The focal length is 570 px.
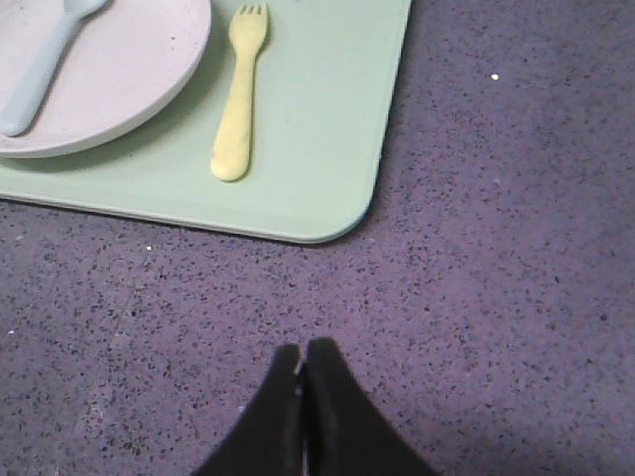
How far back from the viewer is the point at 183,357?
0.284 m

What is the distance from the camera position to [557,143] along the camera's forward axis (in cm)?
33.9

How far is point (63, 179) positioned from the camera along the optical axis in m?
0.342

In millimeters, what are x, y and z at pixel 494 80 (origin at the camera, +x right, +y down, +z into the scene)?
(112, -100, 368)

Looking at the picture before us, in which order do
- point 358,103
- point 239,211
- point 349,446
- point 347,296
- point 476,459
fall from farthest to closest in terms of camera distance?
point 358,103 → point 239,211 → point 347,296 → point 476,459 → point 349,446

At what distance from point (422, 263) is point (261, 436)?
23.3 cm

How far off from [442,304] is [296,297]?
0.242 ft

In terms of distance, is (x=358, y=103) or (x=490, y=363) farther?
(x=358, y=103)

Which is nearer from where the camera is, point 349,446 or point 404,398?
point 349,446

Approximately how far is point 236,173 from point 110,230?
79 millimetres

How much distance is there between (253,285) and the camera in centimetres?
30.2

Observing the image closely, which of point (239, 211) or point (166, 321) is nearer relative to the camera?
point (166, 321)

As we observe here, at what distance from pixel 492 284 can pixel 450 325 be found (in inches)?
1.26

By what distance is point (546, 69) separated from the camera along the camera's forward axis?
0.370 m

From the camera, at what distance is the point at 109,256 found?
31.6 centimetres

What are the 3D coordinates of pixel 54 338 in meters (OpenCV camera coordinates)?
(-0.134, 0.051, 0.293)

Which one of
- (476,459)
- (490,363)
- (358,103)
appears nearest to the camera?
(476,459)

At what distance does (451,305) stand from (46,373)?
20.4 cm

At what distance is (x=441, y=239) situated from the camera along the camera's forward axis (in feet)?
1.019

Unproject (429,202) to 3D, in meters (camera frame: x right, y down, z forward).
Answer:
(0.063, -0.020, 0.323)

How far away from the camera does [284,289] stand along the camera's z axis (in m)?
0.300

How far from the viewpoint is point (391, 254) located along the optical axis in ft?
1.008

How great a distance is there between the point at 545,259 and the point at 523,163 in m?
0.062
